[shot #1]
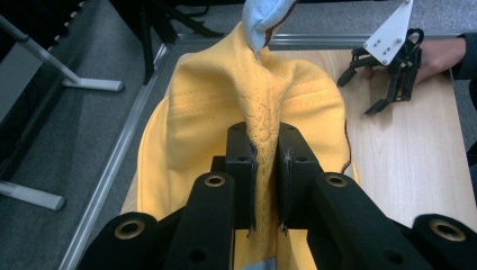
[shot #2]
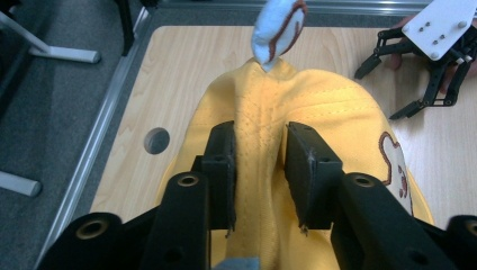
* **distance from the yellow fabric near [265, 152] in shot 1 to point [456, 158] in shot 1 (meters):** 0.468
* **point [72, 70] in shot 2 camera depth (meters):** 1.420
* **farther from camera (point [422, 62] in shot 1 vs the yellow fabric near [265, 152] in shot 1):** point [422, 62] in shot 1
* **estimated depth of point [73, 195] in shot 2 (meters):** 1.149
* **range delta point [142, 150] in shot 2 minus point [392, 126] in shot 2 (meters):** 0.073
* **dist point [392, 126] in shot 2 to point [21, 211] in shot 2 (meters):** 1.565
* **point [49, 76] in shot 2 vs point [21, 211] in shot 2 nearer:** point [21, 211] in shot 2
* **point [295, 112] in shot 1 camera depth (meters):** 0.138
